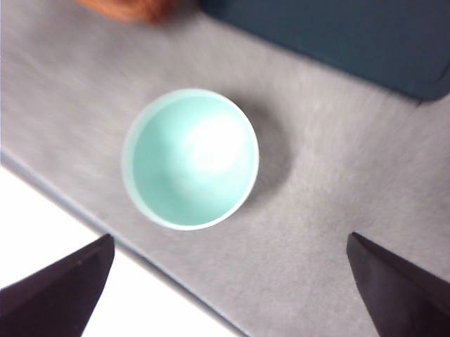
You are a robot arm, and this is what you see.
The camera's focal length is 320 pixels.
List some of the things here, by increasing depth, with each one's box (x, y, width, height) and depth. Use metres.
- dark blue tray: [200, 0, 250, 100], 0.292 m
- mint green bowl: [122, 89, 137, 141], 0.329 m

